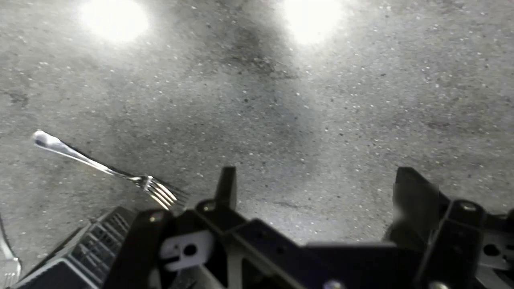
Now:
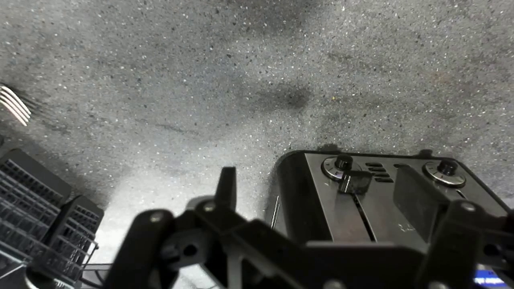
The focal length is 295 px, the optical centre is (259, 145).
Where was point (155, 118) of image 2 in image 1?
[273, 196]
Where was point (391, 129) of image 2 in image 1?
[498, 188]
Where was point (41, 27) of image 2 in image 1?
[193, 128]
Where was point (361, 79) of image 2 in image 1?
[460, 142]
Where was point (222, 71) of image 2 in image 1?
[334, 148]
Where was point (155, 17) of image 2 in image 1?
[281, 110]
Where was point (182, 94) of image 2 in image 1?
[299, 172]
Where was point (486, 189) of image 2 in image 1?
out of view
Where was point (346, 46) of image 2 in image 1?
[442, 115]
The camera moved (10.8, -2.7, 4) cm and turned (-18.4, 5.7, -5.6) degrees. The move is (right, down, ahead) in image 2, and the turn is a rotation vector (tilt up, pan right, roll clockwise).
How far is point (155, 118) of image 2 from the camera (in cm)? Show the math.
Same point in image 1: (273, 196)
Lens distortion: small
Without the rotation = (273, 196) rotated by (18.4, -5.7, 5.6) degrees = (243, 100)
Parallax in x = 243 - 155 = 88 px
Pixels from centre = 243 - 259 = -16 px
Depth = (focal length * move right - pixels from centre * move ahead) / parallax = (295 * 10.8 - (-16) * 4) / 88 = (3186 - (-64)) / 88 = 3250 / 88 = 36.9 cm
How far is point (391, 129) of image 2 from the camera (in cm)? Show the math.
Same point in image 1: (498, 188)
Lens distortion: small
Without the rotation = (498, 188) rotated by (18.4, -5.7, 5.6) degrees = (451, 113)
Parallax in x = 451 - 391 = 60 px
Pixels from centre = 451 - 259 = 192 px
Depth = (focal length * move right - pixels from centre * move ahead) / parallax = (295 * 10.8 - 192 * 4) / 60 = (3186 - 768) / 60 = 2418 / 60 = 40.3 cm
